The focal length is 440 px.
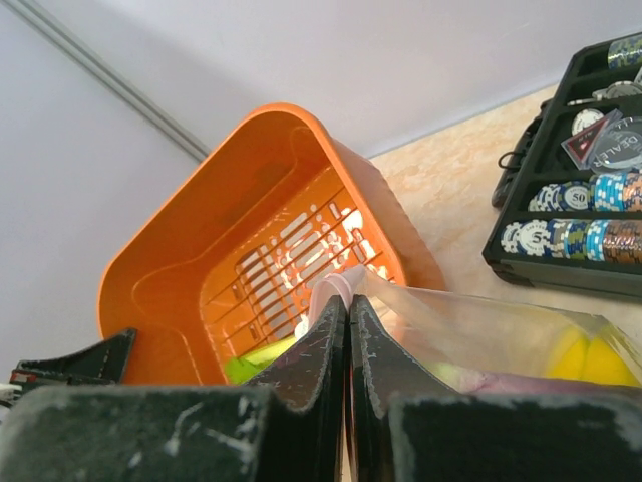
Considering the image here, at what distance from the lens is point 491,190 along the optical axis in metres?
0.567

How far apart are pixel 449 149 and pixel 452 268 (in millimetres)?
248

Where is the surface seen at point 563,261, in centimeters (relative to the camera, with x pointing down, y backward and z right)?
(1.9, -37.6, 22.2)

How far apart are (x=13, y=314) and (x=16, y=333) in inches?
1.26

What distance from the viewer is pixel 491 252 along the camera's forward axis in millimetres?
441

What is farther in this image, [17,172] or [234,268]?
[17,172]

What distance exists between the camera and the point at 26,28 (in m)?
0.864

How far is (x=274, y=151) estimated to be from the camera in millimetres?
468

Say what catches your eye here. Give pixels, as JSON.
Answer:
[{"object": "pinkish zipper", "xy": [325, 293]}]

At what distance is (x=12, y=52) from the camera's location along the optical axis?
840 mm

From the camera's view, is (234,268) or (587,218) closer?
(587,218)

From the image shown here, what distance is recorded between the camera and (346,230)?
486 mm

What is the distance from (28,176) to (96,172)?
114mm

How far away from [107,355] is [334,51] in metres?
0.563

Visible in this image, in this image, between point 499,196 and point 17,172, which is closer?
point 499,196

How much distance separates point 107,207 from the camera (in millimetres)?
897

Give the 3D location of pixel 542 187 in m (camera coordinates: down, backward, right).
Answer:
(-0.059, -0.454, 0.243)

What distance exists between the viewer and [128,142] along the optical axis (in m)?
0.952
